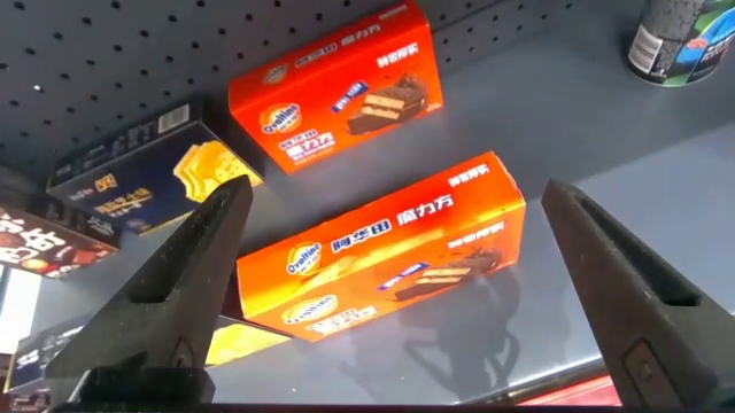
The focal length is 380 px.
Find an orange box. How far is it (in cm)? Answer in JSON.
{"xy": [430, 236], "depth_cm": 21.2}
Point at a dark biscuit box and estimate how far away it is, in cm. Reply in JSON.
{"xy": [139, 178], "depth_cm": 34.5}
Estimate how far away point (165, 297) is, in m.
0.078
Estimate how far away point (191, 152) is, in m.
0.338
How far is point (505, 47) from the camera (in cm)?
38.5
